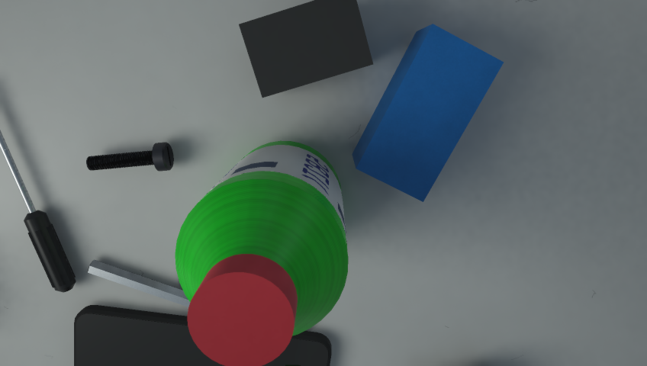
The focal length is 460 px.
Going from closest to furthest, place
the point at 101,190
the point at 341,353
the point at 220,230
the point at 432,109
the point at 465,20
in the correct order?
the point at 220,230 < the point at 432,109 < the point at 465,20 < the point at 101,190 < the point at 341,353

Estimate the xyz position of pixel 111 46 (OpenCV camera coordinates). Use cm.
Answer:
(-11.1, -7.1, 23.8)

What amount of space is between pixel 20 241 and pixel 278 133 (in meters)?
0.163

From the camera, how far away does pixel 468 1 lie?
23.1 cm

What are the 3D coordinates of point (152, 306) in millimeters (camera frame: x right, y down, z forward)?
(-102, 74, 273)

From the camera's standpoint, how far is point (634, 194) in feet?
0.830

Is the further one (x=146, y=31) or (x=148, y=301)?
(x=148, y=301)

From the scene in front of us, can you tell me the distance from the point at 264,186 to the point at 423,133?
86mm

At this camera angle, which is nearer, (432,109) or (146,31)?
(432,109)

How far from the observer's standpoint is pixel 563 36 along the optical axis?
0.768 ft

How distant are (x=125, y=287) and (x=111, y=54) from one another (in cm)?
13.3

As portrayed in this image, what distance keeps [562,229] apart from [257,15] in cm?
20.4

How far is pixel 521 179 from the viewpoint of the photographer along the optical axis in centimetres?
25.2

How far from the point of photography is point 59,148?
0.251 meters

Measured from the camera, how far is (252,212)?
15.0 centimetres

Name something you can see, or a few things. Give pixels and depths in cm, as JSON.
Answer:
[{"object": "bottle", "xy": [263, 254], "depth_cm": 14.0}, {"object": "screwdriver", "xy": [43, 234], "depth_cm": 25.2}, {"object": "bolt", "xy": [135, 158], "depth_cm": 24.1}, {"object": "hex key", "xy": [138, 282], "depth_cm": 26.1}, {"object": "block", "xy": [424, 110], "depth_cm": 20.5}]

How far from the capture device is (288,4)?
23.2 cm

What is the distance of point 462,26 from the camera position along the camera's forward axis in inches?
9.19
